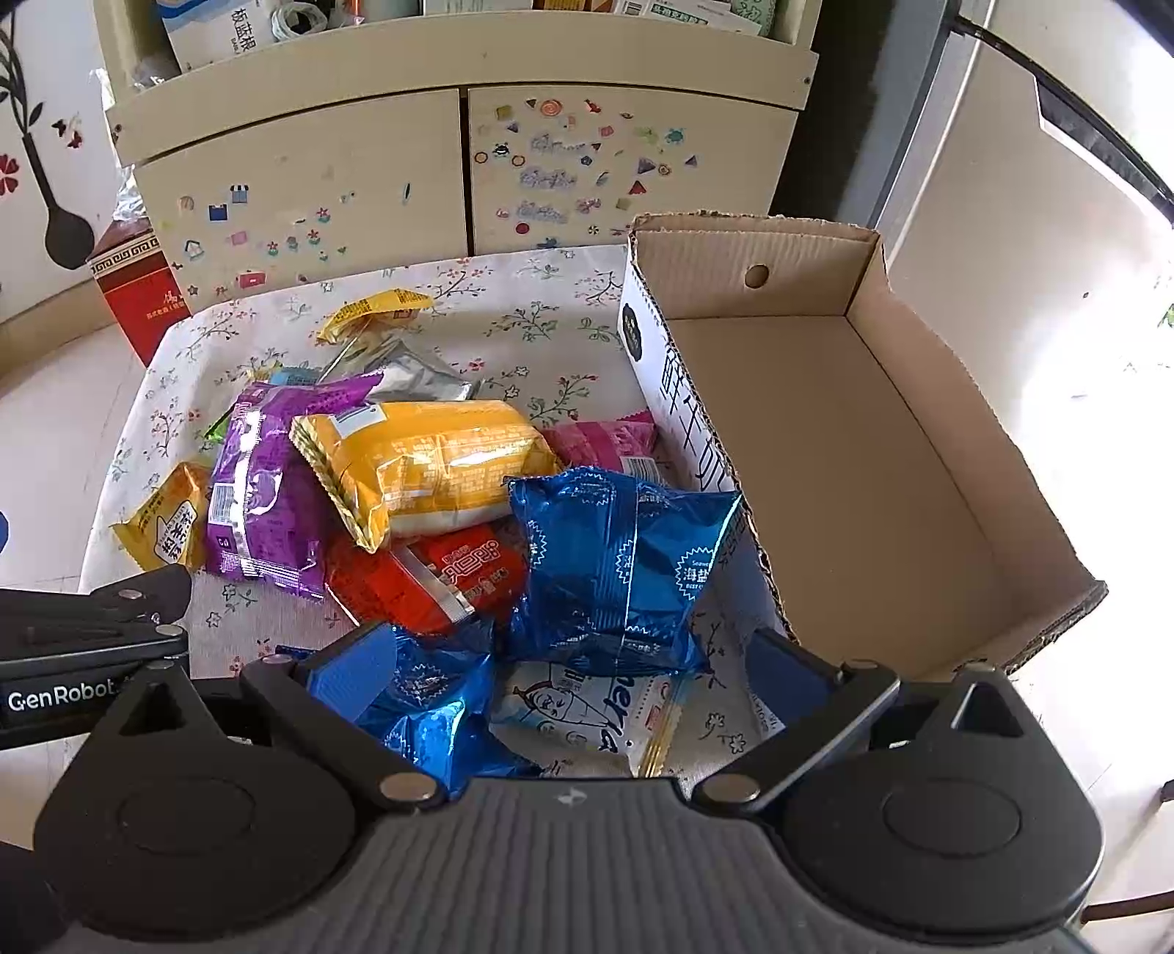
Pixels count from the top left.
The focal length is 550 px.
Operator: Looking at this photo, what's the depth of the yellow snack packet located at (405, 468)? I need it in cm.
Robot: ~20.0 centimeters
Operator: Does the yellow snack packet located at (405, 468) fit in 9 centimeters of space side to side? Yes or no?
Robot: yes
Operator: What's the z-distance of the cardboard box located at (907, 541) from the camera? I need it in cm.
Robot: ~27.0 centimeters
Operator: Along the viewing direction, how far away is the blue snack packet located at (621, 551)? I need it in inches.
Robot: ~7.3 inches
